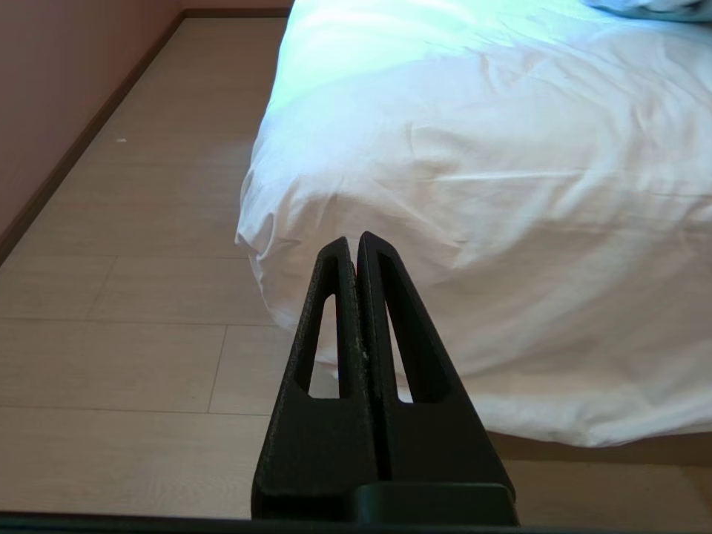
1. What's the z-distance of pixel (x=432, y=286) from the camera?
42.2 cm
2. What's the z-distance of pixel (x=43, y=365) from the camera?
87.7 cm
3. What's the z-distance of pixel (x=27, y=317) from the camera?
95.3 cm
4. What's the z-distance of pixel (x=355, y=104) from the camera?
42.3 cm
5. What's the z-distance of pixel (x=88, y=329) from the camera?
93.9 cm
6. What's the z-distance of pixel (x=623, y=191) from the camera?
38.5 cm
